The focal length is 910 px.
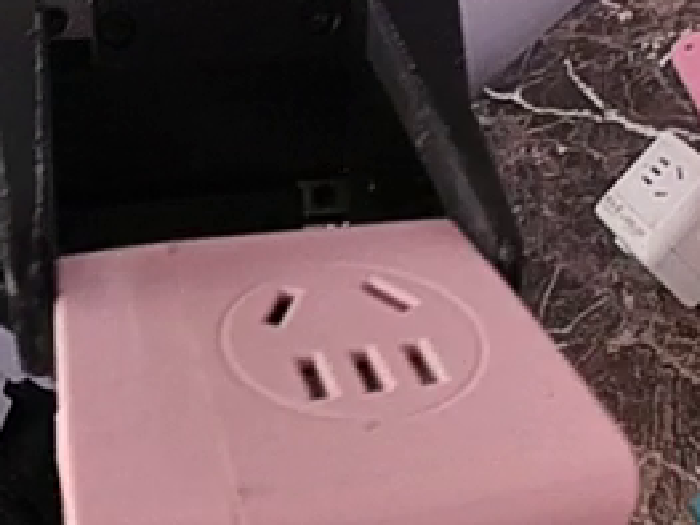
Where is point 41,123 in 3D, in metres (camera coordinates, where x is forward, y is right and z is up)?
(0.127, -0.045, 0.020)

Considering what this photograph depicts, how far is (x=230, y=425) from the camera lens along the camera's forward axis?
9.0cm

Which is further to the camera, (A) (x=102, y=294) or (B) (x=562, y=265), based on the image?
(B) (x=562, y=265)

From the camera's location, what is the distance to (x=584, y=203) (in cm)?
54.4

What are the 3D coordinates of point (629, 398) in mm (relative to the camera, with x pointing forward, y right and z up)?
(433, 138, -66)

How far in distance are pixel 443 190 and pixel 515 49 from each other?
643mm

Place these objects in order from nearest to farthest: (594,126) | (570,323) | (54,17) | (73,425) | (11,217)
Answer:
(73,425)
(11,217)
(54,17)
(570,323)
(594,126)

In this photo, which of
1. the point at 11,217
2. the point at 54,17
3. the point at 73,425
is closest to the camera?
the point at 73,425

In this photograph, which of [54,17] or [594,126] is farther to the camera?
[594,126]

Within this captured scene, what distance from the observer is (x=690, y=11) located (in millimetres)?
595

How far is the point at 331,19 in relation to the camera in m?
0.179

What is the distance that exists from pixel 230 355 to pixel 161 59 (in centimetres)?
9.2

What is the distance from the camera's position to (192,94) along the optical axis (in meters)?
0.178

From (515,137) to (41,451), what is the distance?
0.376 metres

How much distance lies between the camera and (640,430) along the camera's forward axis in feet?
1.366

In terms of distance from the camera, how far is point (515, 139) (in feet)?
2.059

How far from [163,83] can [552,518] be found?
0.121 meters

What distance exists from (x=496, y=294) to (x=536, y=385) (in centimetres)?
1.7

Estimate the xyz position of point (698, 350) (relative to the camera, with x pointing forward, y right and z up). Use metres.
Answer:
(0.424, 0.171, -0.042)

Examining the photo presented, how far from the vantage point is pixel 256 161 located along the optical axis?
0.189 metres

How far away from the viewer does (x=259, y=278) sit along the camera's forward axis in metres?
0.111

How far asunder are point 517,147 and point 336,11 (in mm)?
461

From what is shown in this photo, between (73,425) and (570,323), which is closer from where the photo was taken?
(73,425)
